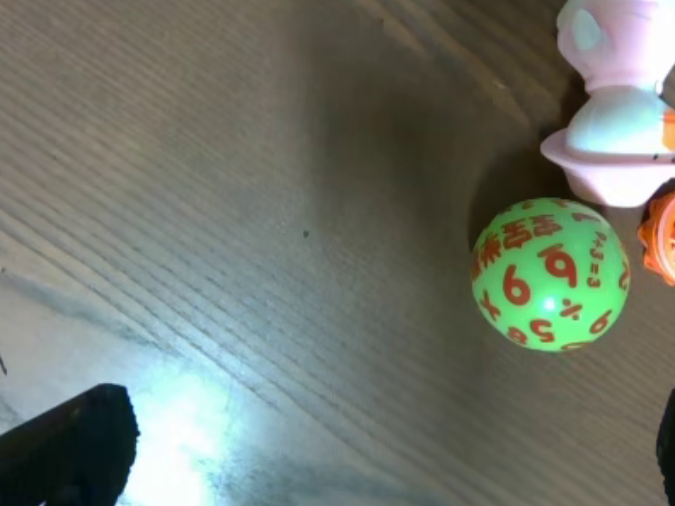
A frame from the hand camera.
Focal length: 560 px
If a crop mistakenly cut the green ball out of the photo, which half was removed, right or left?
[A] right
[B] left

[A] right

Would a gripper entering from the left border of the photo reach the green ball sooner than one entering from the right border?
[A] yes
[B] no

[B] no

Were the pink-and-white duck-like toy dragged directly away from the gripper, would it drift left or right in this view?
[A] right
[B] left

[A] right

